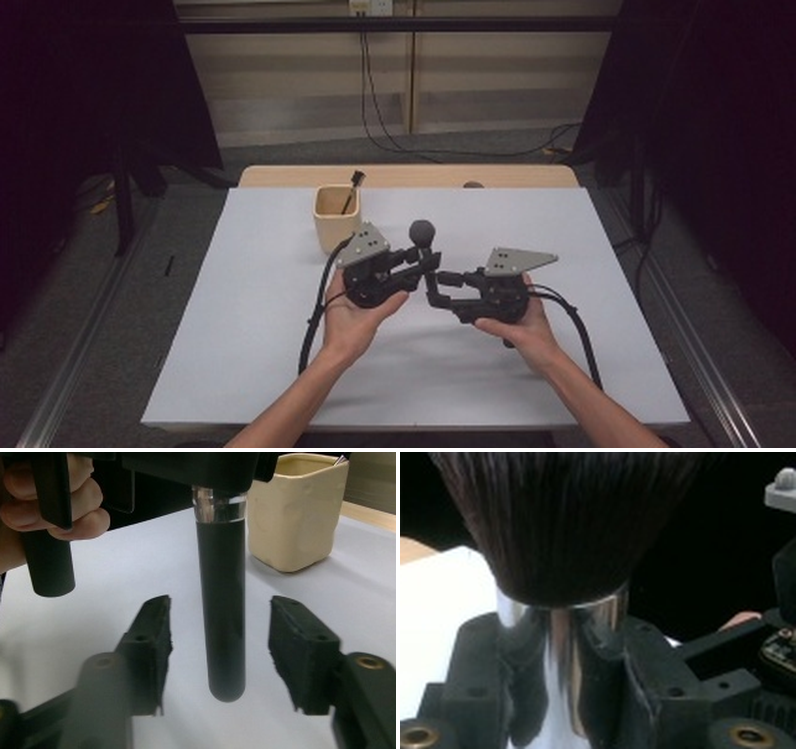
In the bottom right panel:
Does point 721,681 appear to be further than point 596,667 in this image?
Yes

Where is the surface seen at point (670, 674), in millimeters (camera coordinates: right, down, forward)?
(11, 12, 85)

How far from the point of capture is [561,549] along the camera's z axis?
7.7 cm

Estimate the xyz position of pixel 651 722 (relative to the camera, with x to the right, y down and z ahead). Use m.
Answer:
(0.008, 0.018, 0.077)

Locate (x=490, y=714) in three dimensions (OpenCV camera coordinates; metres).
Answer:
(-0.016, 0.017, 0.074)

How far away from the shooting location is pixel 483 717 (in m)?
0.074

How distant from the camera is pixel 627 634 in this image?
10.2cm

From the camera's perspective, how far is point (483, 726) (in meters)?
0.074

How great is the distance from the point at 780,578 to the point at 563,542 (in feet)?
0.395

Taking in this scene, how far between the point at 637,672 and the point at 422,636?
0.342 meters

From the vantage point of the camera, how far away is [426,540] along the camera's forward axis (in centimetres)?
139.9

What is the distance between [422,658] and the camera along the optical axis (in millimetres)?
369

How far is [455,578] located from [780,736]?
46.3cm

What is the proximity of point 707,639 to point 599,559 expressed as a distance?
0.125 meters

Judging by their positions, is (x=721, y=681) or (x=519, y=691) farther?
(x=721, y=681)

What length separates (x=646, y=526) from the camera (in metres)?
0.080

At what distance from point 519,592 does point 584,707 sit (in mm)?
24

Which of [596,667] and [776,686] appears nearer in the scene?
[596,667]

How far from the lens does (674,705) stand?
0.077 metres

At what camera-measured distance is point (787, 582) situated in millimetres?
176
